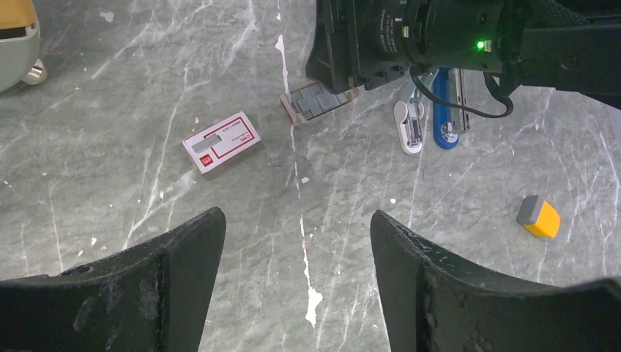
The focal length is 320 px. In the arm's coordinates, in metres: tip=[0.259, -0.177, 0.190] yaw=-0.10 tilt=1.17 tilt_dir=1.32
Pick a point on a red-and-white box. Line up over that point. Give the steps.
Red-and-white box: pixel (231, 136)
Where the gripper would land: (241, 238)
Offset right in the image: about -0.019 m
Offset up in the image: about 0.099 m
Image right, in the arm's axes = (cos(yaw), sin(yaw)) = (cos(-0.10), sin(-0.10)) = (0.995, -0.100)
Image up, in the arm's axes = (-sin(yaw), cos(yaw)) = (0.100, 0.995)
Move = offset right * image right + offset up * image up = -0.019 * (0.995, -0.100) + 0.099 * (0.100, 0.995) = (-0.009, 0.100) m
Goal = tip + move = (0.259, -0.177) + (-0.009, 0.100) = (0.250, -0.077) m
Distance to move = sqrt((-0.009)^2 + 0.100^2) = 0.100 m
Already lined up (within 0.02 m)? 0.100 >= 0.02, so no
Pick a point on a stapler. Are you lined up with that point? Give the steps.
Stapler: pixel (22, 67)
Where the gripper would land: (241, 238)
Offset right in the image: about -0.177 m
Offset up in the image: about 0.113 m
Image right, in the arm's axes = (cos(yaw), sin(yaw)) = (cos(-0.10), sin(-0.10)) = (0.995, -0.100)
Image up, in the arm's axes = (-sin(yaw), cos(yaw)) = (0.100, 0.995)
Move = offset right * image right + offset up * image up = -0.177 * (0.995, -0.100) + 0.113 * (0.100, 0.995) = (-0.165, 0.130) m
Goal = tip + move = (0.259, -0.177) + (-0.165, 0.130) = (0.094, -0.047) m
Distance to move = sqrt((-0.165)^2 + 0.130^2) = 0.210 m
Lined up (within 0.02 m)? 0.210 >= 0.02, so no
